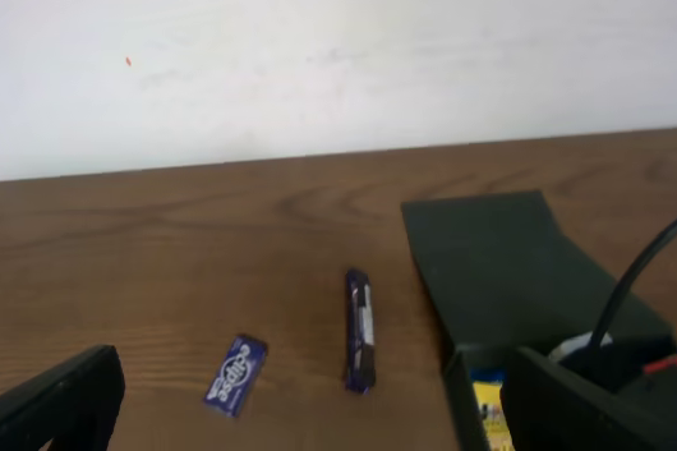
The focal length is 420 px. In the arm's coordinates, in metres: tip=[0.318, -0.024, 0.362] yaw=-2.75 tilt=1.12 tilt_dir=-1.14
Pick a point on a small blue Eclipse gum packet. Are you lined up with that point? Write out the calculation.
Small blue Eclipse gum packet: pixel (236, 373)
Where the gripper would land, going straight down: below the picture
Error right in the picture ≈ -0.098 m
Error up in the picture ≈ 0.112 m
Picture right, in the arm's axes = (cos(yaw), sin(yaw)) = (cos(-2.75), sin(-2.75)) = (-0.924, -0.382)
Picture up, in the arm's axes = (-sin(yaw), cos(yaw)) = (0.382, -0.924)
Move = error right * picture right + error up * picture up = -0.098 * (-0.924, -0.382) + 0.112 * (0.382, -0.924) = (0.133, -0.066) m
Target = tip + move = (0.318, -0.024) + (0.133, -0.066) = (0.451, -0.090) m
Length of the move = sqrt(0.133^2 + (-0.066)^2) = 0.148 m
Lined up (within 0.02 m)? 0.148 >= 0.02, so no
